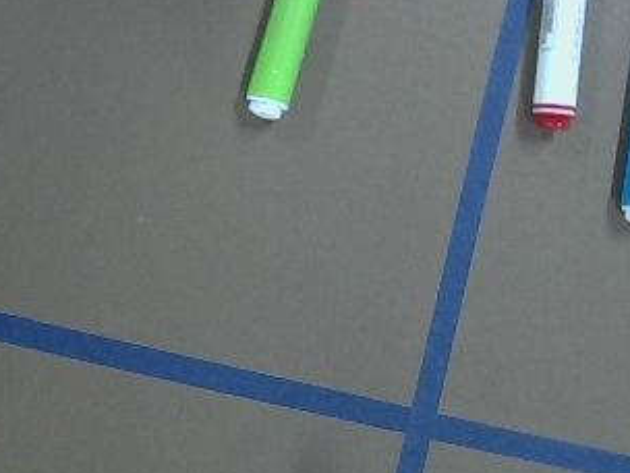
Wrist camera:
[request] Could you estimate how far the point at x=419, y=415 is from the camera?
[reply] ~14 inches
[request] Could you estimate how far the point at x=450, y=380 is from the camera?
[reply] ~14 inches
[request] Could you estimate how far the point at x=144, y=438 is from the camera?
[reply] ~14 inches
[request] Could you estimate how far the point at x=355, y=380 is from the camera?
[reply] ~14 inches
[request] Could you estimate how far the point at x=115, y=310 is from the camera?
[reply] ~14 inches
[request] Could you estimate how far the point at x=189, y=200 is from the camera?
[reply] ~14 inches
